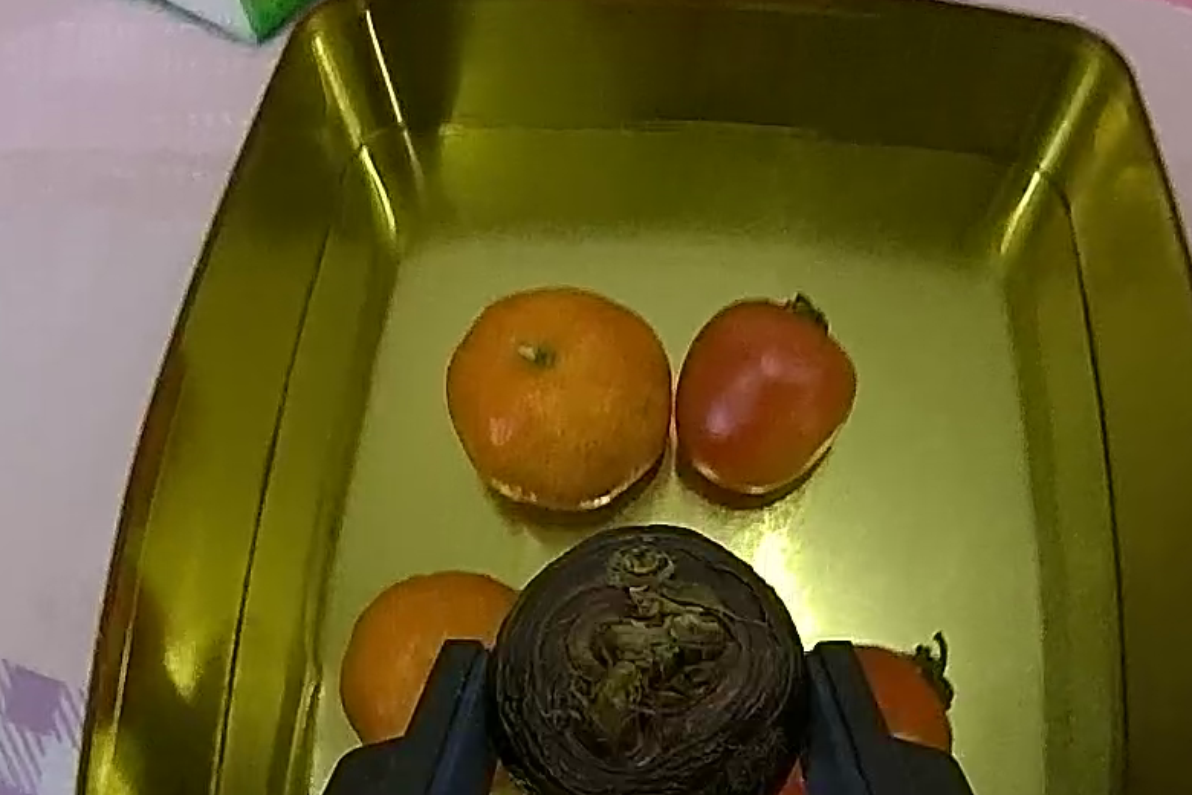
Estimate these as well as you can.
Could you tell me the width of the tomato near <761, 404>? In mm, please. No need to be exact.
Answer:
32 millimeters
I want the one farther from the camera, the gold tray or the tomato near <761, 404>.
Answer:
The gold tray
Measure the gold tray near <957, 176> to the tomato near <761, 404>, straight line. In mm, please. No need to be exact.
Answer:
89 millimeters
